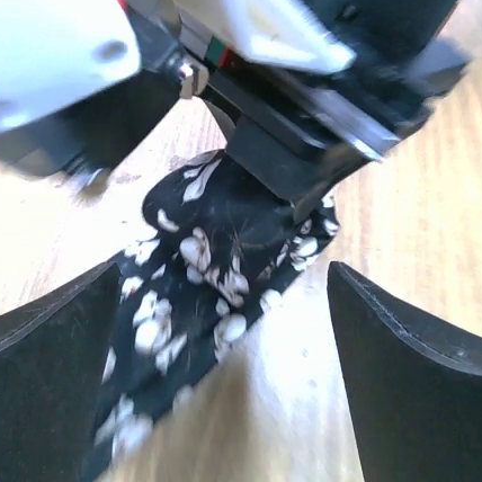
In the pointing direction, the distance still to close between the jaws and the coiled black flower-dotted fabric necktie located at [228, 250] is 0.5 inches.
